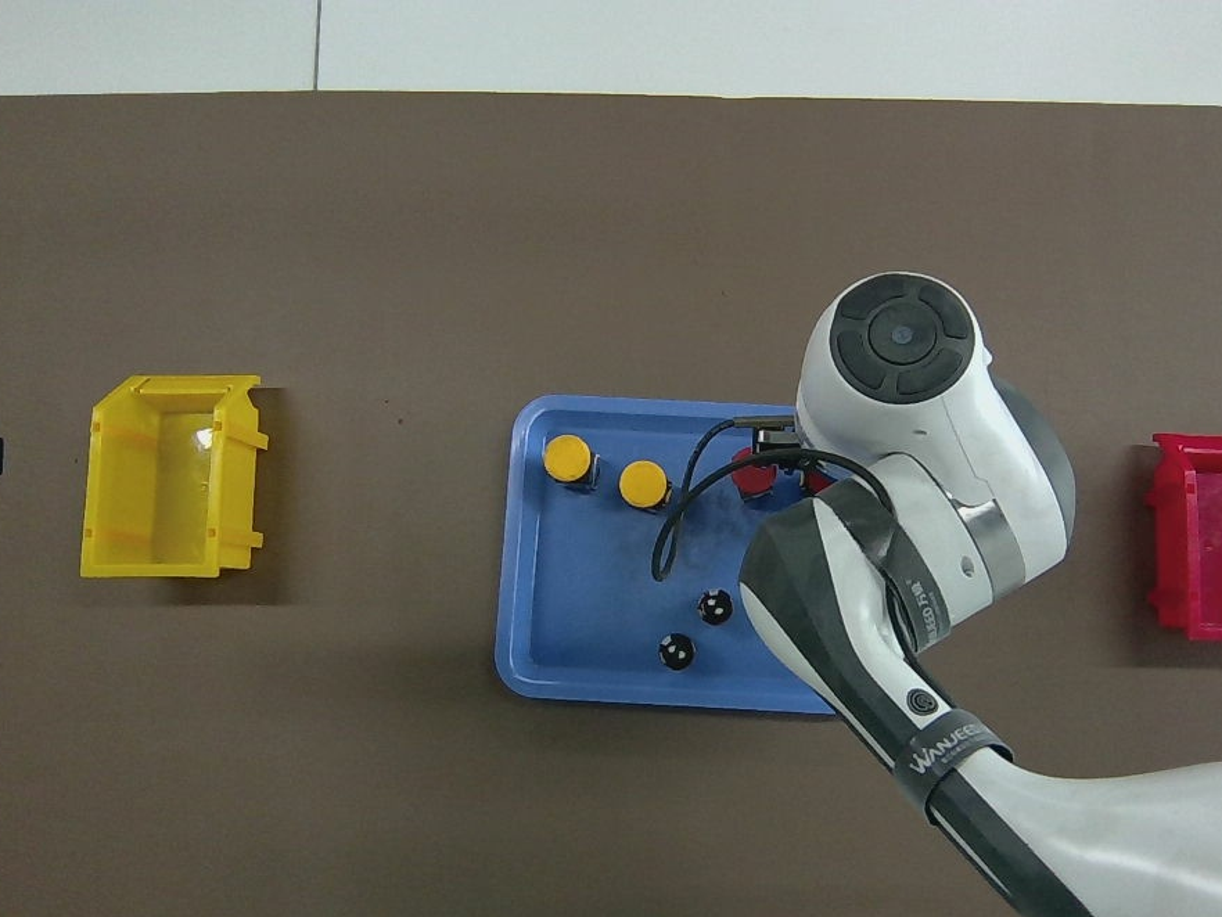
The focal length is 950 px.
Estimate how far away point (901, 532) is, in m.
0.467
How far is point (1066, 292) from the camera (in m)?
0.880
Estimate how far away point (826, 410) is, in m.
0.494
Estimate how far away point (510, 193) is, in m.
0.889
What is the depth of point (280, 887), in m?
0.811
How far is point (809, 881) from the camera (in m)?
0.816
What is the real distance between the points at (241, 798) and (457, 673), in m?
0.209
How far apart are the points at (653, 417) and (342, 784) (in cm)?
42.0
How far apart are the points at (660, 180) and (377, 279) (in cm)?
27.9
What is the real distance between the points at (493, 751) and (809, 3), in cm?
76.2
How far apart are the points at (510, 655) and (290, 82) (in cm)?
58.4
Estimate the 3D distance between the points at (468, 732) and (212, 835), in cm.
23.1
